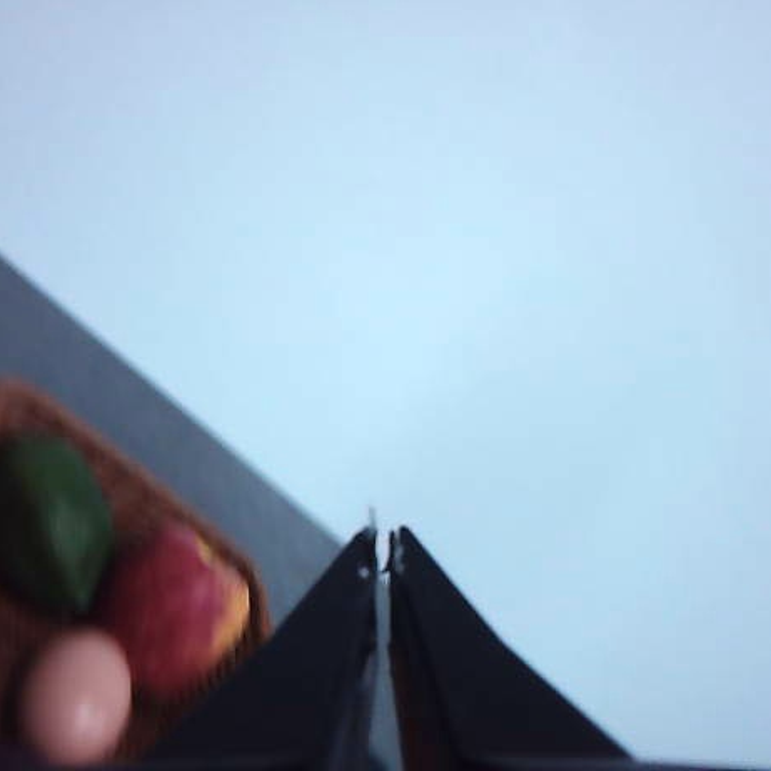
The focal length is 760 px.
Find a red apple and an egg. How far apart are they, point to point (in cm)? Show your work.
Red apple: pixel (174, 604), depth ≈ 35.8 cm
Egg: pixel (77, 683), depth ≈ 29.8 cm
Offset across the image ≈ 2.4 cm
Depth offset = 35.8 − 29.8 = 6.0 cm
Total distance = √(offset across the image² + depth offset²) = √(2.4² + 6.0²) = 6.5 cm
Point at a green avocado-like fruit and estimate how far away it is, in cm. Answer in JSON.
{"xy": [37, 519], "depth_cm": 34.6}
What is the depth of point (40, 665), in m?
0.30
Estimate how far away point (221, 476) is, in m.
0.71
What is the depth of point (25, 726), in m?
0.29
